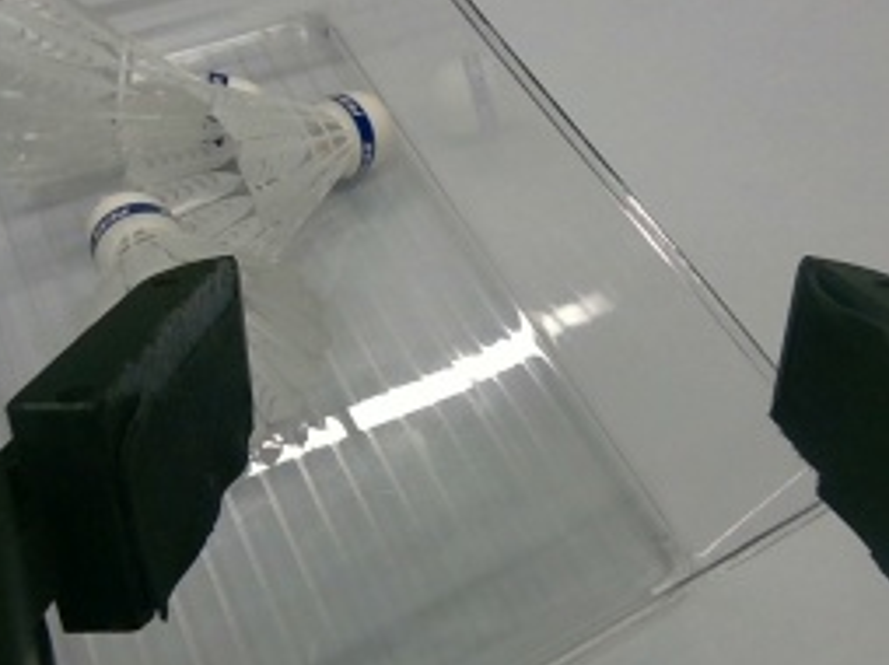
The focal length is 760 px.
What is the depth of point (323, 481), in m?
0.208
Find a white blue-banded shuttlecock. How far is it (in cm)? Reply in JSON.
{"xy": [99, 110], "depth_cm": 22.1}
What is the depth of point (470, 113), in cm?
28.9
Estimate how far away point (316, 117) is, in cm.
22.9
